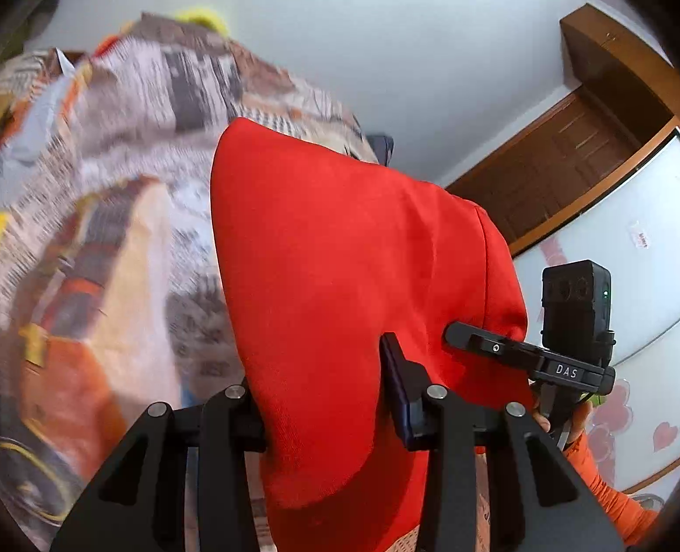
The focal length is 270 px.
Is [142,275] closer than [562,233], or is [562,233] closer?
[142,275]

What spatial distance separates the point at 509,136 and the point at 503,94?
41.8 centimetres

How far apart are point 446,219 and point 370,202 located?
0.076 meters

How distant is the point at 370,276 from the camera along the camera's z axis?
126 millimetres

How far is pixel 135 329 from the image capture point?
0.198 metres

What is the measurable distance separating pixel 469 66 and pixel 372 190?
5.677 ft

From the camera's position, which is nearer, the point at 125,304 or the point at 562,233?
the point at 125,304

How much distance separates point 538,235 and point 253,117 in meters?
1.240

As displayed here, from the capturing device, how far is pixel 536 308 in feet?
3.277

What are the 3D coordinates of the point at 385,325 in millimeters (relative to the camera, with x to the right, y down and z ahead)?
(21, 23, 122)

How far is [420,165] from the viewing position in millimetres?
1906

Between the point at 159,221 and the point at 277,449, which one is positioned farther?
the point at 159,221

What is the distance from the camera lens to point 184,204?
27.4 centimetres

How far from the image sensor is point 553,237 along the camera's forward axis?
38.12 inches

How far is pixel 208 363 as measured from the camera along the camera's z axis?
21.3 cm

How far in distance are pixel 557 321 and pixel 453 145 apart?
2005 millimetres

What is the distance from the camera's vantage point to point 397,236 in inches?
5.89

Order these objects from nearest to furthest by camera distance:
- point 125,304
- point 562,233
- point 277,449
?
point 277,449 → point 125,304 → point 562,233

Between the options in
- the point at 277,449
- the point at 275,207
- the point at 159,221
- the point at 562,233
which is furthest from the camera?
the point at 562,233

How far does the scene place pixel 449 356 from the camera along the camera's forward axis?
0.608 ft

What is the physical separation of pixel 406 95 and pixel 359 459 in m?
1.703

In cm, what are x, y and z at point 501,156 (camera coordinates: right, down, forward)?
(129.5, -94.8, 171.0)

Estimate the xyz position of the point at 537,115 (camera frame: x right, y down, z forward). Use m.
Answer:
(1.604, -1.291, 1.427)
